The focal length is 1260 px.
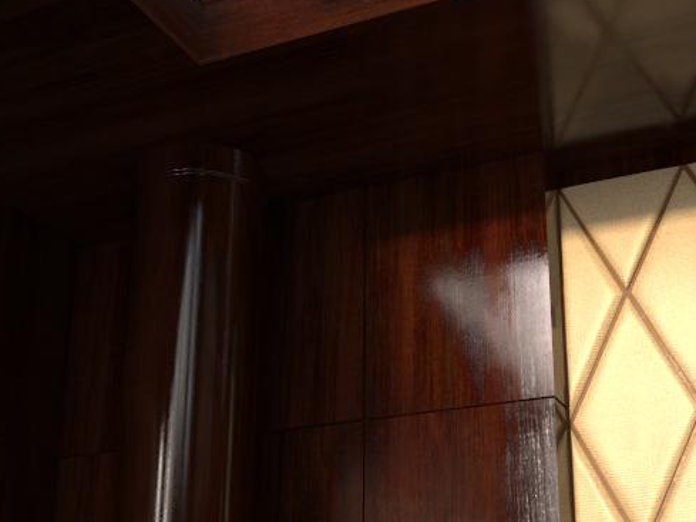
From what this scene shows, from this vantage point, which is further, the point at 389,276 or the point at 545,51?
the point at 389,276

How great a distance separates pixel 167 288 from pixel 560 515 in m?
1.01

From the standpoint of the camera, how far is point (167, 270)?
288 centimetres

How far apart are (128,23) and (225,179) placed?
0.54 m

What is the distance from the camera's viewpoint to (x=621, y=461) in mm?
2738

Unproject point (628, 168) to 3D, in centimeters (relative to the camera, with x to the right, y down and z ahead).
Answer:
(67, -22, 304)

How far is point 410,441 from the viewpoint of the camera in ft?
9.42

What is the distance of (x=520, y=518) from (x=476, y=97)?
921 mm

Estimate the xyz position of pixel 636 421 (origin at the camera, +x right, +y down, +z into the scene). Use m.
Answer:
(0.63, 0.35, 2.76)

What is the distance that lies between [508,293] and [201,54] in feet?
2.87

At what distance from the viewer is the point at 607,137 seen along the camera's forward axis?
2.96m

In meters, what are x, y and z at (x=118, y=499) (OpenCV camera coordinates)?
(-0.50, 0.52, 2.73)

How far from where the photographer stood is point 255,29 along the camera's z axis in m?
2.67

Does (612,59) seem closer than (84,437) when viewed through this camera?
Yes

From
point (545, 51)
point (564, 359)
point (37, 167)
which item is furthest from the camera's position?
point (37, 167)

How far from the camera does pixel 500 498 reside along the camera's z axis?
273 cm

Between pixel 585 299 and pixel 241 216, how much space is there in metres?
0.82

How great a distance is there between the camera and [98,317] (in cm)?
342

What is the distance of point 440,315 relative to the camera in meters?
2.97

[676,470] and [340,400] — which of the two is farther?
[340,400]

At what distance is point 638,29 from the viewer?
2.56 metres

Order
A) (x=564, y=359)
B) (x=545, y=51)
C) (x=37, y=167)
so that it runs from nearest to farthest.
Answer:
(x=545, y=51) → (x=564, y=359) → (x=37, y=167)

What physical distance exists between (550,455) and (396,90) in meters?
0.86
